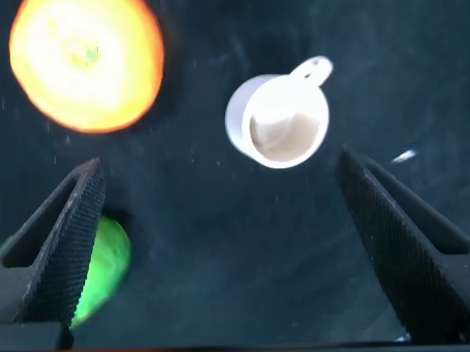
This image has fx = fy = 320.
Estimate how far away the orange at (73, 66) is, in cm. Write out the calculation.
Real span ≈ 7.0 cm
Endpoints: (11, 66), (163, 66)
Apparent span = 163 − 11 = 152 px
Depth = focal length × real span ÷ apparent span = 320 × 7.0 ÷ 152 = 14.7 cm
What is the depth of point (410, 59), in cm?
23.8
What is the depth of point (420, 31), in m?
0.23
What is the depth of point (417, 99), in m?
0.25
